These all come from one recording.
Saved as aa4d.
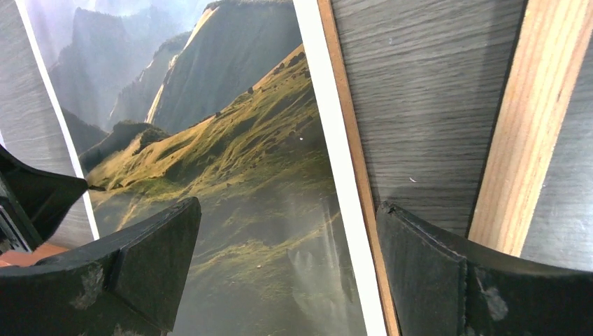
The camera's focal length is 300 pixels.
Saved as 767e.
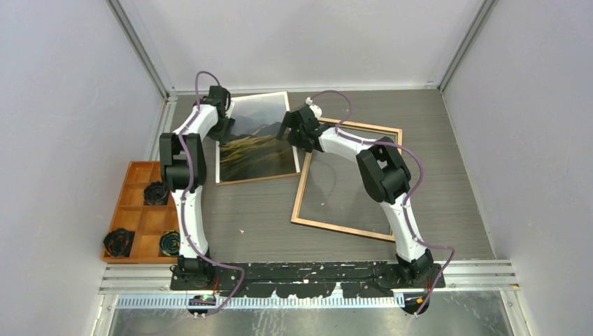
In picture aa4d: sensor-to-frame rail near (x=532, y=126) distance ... 9.9 cm.
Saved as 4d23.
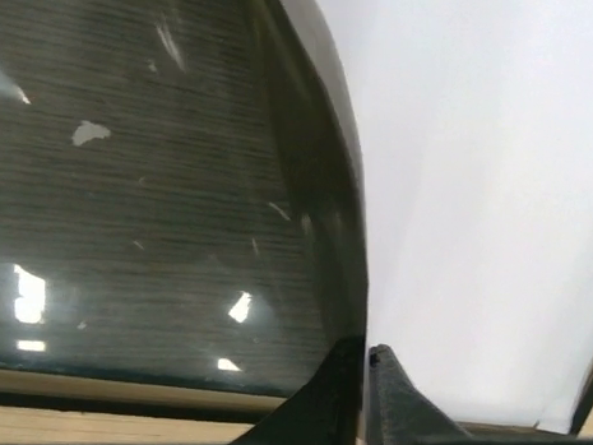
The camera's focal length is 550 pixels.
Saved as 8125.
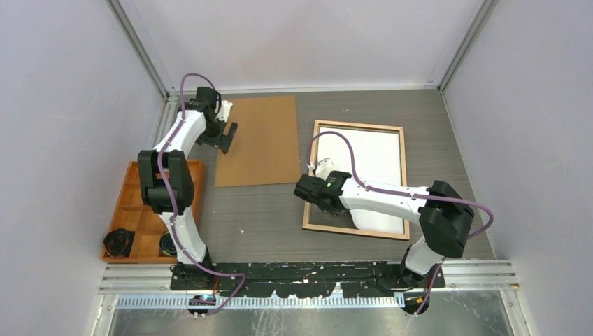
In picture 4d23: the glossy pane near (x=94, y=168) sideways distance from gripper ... Left: 8.2 cm.
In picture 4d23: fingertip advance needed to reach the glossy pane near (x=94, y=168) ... 5.4 cm.
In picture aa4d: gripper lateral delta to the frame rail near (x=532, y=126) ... Right: 8.2 cm.
